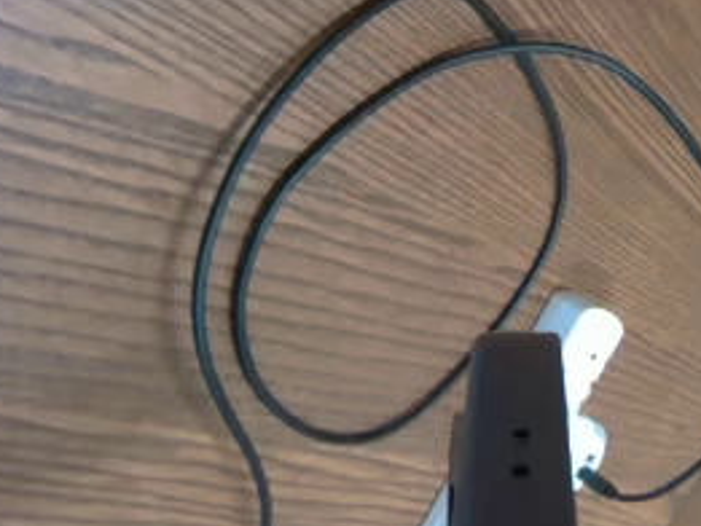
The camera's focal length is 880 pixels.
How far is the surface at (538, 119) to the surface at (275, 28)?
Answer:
15.3cm.
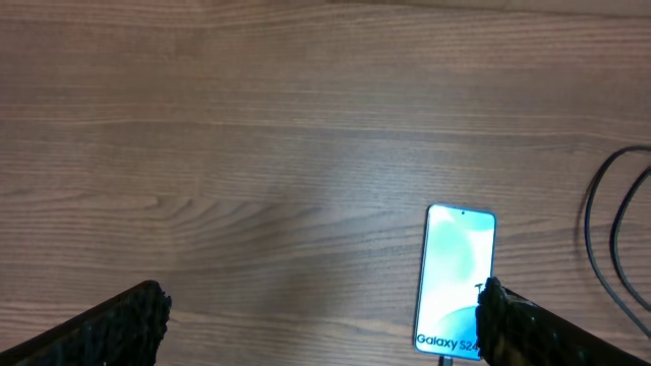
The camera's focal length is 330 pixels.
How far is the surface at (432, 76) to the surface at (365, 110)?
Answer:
9.2cm.
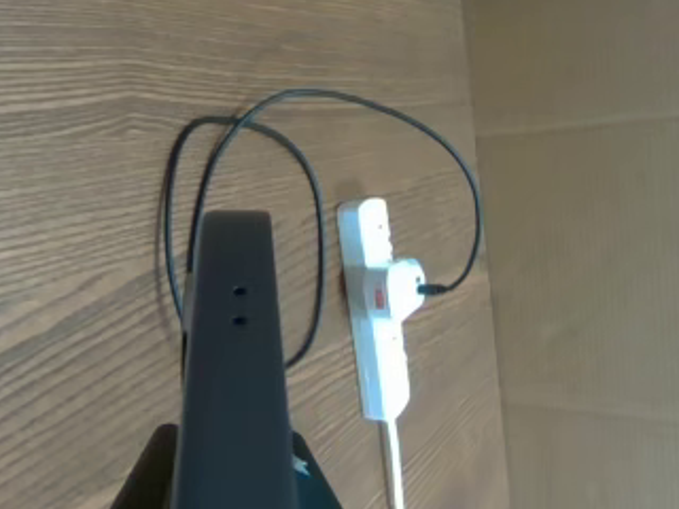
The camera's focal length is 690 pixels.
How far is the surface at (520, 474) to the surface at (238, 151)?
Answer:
73.1cm.
